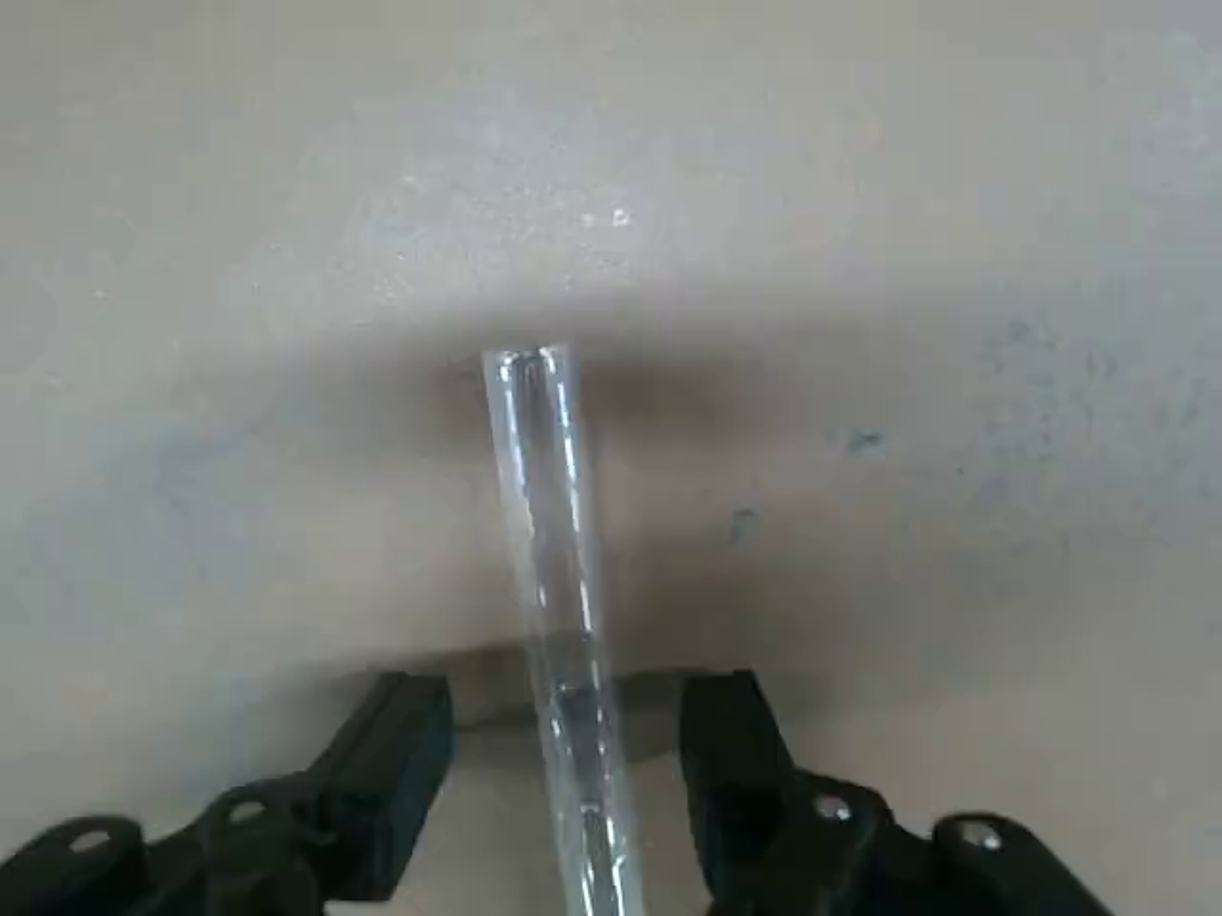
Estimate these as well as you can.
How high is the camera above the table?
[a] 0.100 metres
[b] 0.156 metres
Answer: [b] 0.156 metres
